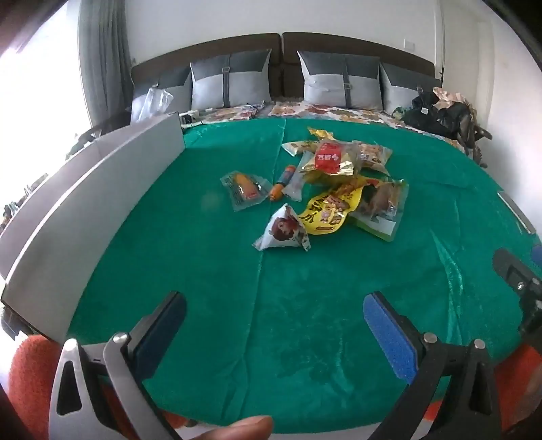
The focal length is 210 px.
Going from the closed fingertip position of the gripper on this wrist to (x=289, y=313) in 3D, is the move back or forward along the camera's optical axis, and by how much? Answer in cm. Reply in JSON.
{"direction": "forward", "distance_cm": 3.3}

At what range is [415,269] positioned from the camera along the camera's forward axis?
18.2 cm

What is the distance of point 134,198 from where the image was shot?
289mm

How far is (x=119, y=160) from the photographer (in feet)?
0.781

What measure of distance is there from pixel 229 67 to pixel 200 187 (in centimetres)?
123.3

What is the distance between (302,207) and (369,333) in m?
0.168

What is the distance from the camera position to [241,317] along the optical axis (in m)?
0.163

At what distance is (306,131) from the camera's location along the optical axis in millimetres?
494

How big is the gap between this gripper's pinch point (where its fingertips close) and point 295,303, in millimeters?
51

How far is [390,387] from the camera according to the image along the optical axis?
0.349 ft

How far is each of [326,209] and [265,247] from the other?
3.25 inches

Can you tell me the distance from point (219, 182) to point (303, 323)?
25.1 centimetres

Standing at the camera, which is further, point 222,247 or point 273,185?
point 273,185

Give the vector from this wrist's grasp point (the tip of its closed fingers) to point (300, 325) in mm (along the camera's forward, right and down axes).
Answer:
(25, 22, 40)

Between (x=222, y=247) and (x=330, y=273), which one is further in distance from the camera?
(x=222, y=247)

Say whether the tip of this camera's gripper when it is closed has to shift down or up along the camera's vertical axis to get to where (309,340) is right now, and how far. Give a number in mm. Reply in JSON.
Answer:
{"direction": "down", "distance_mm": 50}

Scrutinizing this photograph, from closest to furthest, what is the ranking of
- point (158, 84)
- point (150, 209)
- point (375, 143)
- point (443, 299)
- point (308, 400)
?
point (308, 400)
point (443, 299)
point (150, 209)
point (375, 143)
point (158, 84)

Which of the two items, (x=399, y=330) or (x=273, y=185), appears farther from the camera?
(x=273, y=185)

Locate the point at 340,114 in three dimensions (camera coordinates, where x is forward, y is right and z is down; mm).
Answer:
(974, 371, -652)

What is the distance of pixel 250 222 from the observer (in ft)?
0.814

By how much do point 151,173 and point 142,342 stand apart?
0.355 metres

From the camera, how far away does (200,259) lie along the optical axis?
0.210m

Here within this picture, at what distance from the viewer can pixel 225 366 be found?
0.132m

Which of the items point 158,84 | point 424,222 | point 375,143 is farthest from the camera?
point 158,84

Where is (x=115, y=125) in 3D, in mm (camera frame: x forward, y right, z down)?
(1166, -1291, -876)

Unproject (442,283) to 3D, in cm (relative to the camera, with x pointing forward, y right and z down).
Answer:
(16.5, 18.2, 5.5)

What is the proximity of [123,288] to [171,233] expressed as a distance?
0.093 m
